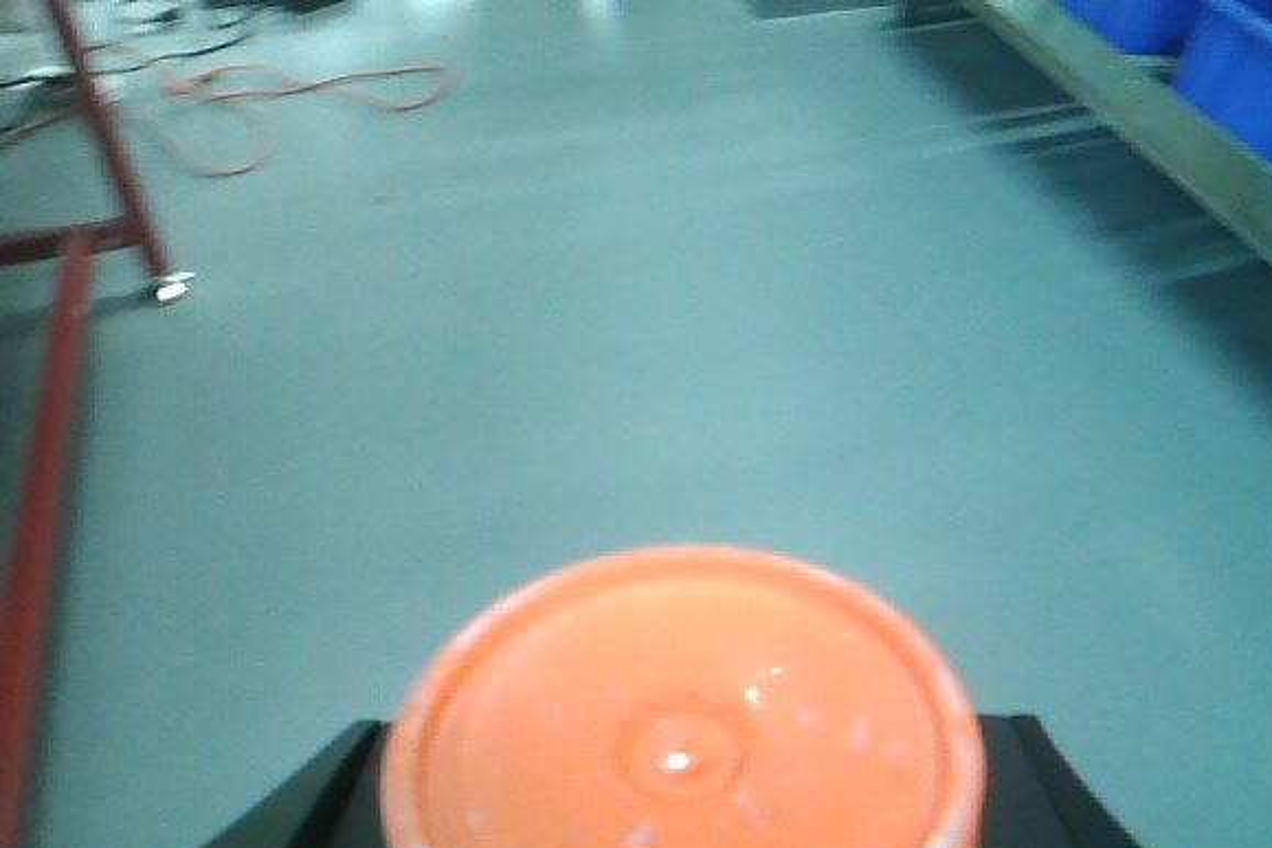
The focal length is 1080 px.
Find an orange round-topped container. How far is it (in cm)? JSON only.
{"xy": [686, 778], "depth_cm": 10.0}
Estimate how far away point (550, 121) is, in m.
2.17
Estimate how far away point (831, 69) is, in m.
2.37
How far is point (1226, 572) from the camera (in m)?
1.51
